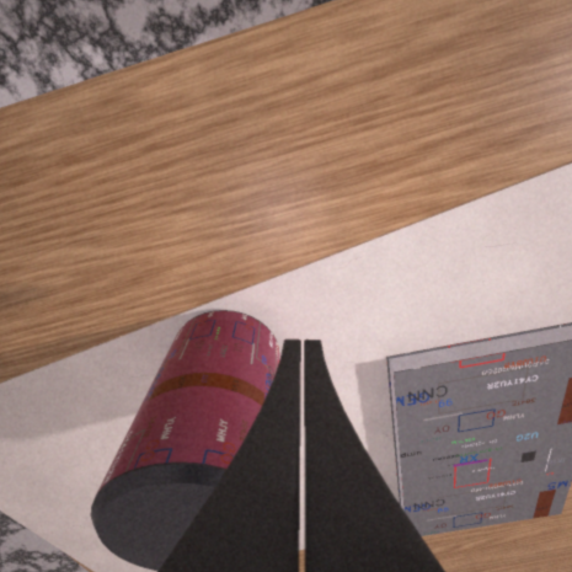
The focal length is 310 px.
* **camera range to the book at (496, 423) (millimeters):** 242
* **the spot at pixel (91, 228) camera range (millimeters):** 184
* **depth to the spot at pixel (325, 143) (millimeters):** 162
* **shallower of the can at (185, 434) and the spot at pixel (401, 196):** can at (185, 434)
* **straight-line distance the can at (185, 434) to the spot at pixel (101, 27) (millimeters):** 931
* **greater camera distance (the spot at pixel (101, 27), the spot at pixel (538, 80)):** spot at pixel (101, 27)
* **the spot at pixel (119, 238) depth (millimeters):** 187
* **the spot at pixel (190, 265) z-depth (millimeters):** 196
